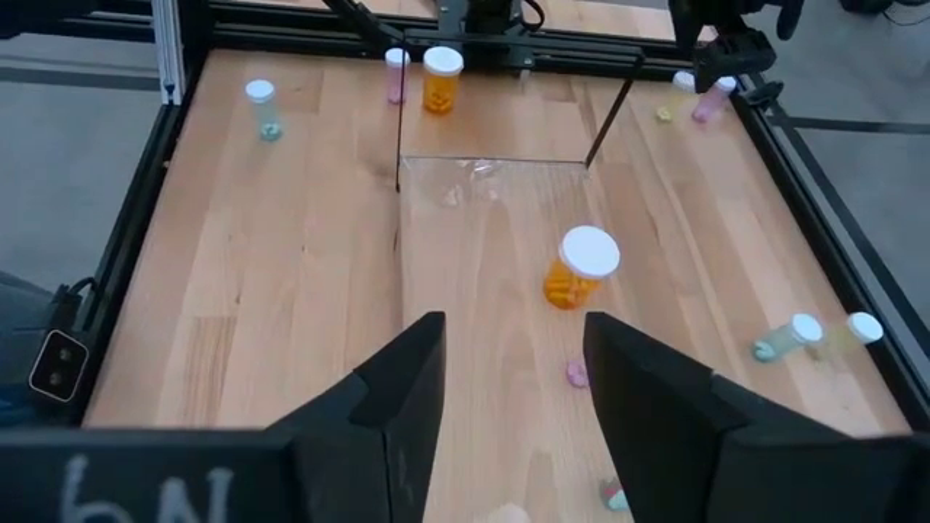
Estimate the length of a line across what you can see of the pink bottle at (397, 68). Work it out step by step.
Actual size ≈ 6.5 cm
Edge pixels: (397, 48), (397, 103)
Size in the image = 103 - 48 = 55 px
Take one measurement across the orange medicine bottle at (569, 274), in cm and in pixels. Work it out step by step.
Actual size ≈ 7.7 cm
Edge pixels: (547, 299), (607, 234)
Size in the image = sqrt((607 - 547)^2 + (299 - 234)^2) = 88 px
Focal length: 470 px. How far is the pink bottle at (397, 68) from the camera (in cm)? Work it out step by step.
Distance from the camera = focal length * actual size / size in the image = 470 * 6.5 / 55 = 55.5 cm
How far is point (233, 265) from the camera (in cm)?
43.5
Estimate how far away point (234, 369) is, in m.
0.383
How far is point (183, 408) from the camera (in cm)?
36.2
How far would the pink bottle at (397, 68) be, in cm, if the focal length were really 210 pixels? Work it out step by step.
Distance from the camera = focal length * actual size / size in the image = 210 * 6.5 / 55 = 24.8 cm
